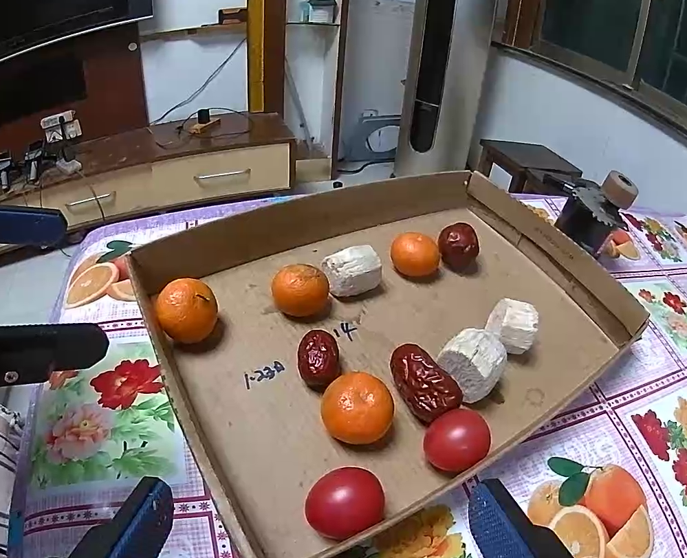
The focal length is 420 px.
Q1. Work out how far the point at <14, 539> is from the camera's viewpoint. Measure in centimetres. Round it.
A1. roughly 13 cm

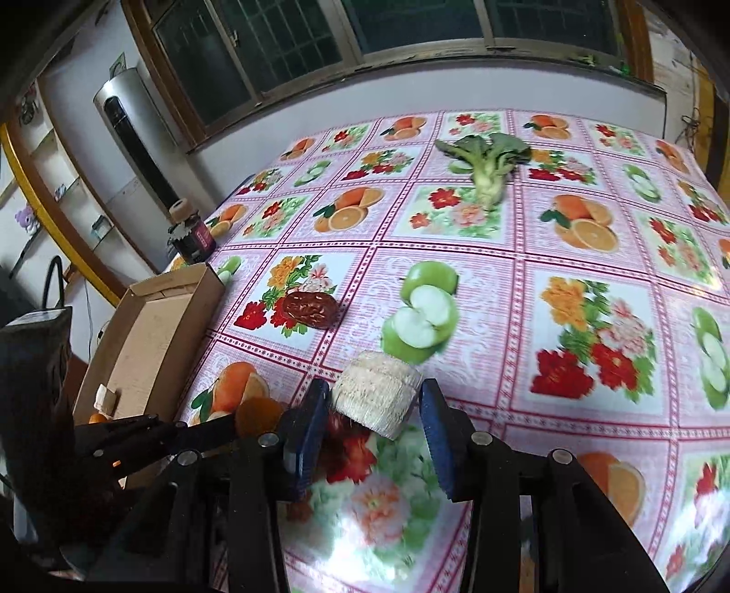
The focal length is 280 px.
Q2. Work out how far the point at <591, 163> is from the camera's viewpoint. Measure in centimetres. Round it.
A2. roughly 24 cm

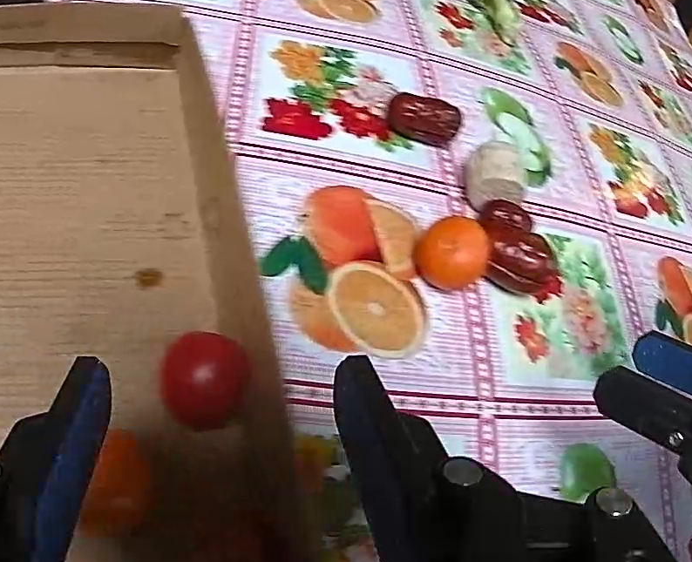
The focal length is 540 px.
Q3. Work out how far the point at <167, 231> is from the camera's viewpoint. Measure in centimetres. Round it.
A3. roughly 22 cm

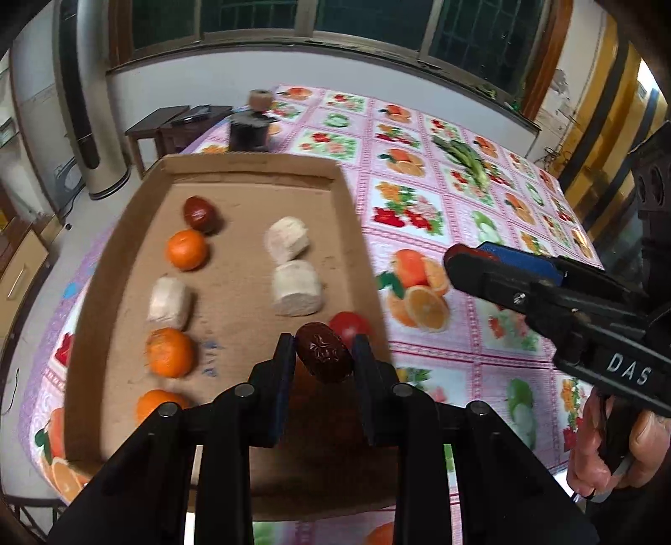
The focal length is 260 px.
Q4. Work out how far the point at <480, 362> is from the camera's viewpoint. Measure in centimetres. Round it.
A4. roughly 19 cm

